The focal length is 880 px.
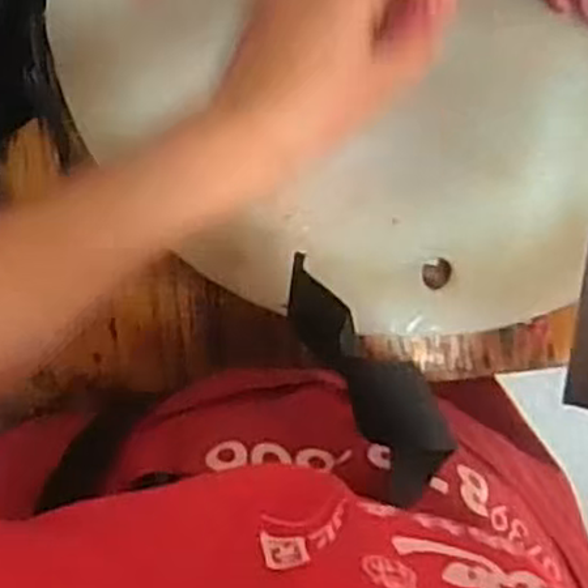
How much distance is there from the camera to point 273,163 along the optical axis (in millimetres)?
342

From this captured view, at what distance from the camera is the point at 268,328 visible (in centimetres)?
53.1

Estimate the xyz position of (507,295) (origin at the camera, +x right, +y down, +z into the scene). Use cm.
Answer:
(11.8, -0.2, 52.9)

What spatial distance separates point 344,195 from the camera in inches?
20.66

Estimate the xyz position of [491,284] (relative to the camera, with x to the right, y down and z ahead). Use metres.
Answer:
(0.110, -0.009, 0.530)

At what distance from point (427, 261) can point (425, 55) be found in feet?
0.569

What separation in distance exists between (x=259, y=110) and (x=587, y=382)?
0.253 m

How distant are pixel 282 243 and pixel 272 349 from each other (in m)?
0.064

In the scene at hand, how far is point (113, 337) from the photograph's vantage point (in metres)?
0.534

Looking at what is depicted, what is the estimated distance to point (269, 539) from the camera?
0.793 feet

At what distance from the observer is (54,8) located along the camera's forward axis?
0.475 meters

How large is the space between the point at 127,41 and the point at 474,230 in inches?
9.07

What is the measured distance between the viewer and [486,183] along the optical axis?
0.525 m

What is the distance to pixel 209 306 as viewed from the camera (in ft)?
1.757

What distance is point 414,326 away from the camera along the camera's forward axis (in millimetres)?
533

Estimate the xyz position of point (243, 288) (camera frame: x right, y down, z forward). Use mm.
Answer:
(-30, -5, 514)
